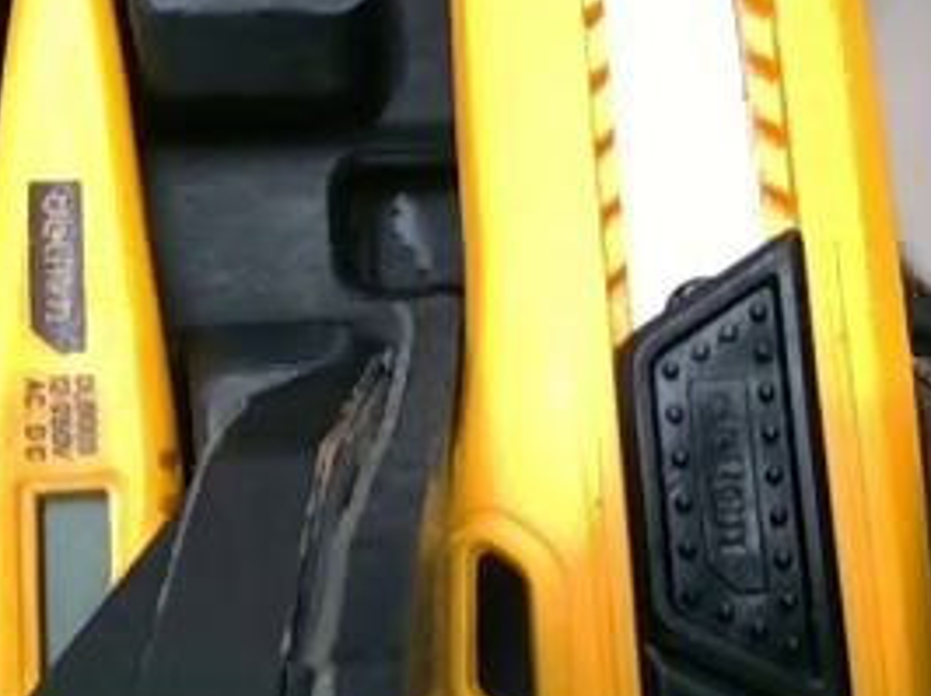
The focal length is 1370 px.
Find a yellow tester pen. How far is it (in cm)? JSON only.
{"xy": [68, 386], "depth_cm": 11.0}
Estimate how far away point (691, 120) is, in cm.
9.5
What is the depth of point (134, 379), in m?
0.11
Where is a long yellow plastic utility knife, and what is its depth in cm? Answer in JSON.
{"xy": [698, 687], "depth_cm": 8.5}
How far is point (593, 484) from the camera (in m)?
0.09
